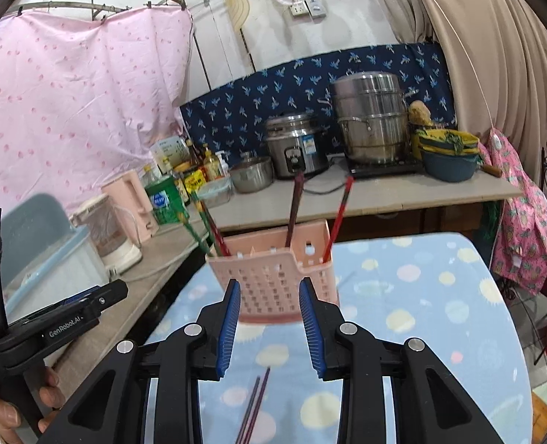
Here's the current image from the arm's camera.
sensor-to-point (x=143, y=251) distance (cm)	63
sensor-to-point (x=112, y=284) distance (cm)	16
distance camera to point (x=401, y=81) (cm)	82
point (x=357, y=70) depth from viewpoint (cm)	85
